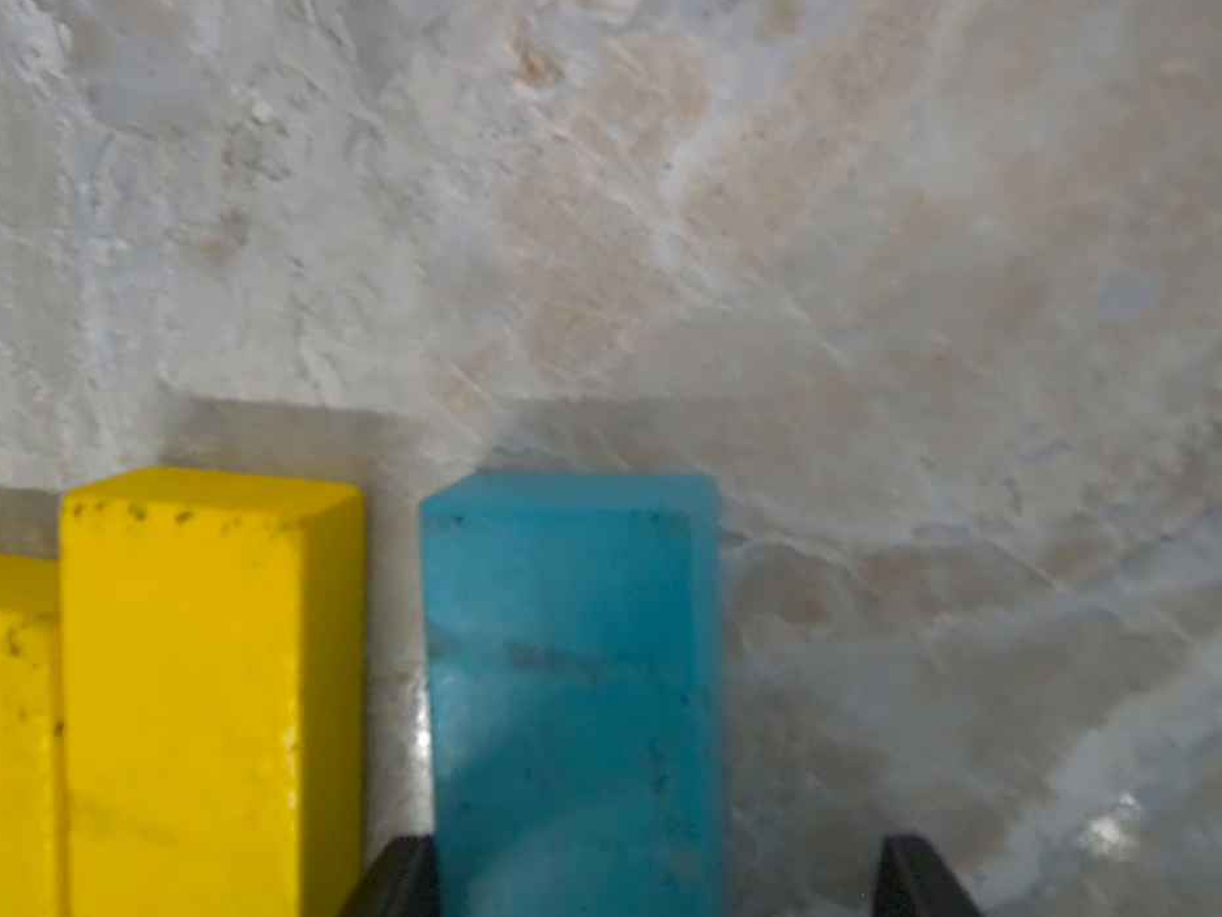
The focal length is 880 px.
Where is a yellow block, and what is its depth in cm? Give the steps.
Location: (213, 568)
Opposite edges: (69, 817), (360, 817)
Apparent span = 360 - 69 = 291 px
Real span ≈ 3.2 cm
Depth = focal length · real span / apparent span = 880 · 3.2 / 291 = 9.7 cm
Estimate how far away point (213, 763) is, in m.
0.095
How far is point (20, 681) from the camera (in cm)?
9.8
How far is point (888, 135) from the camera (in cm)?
9.1
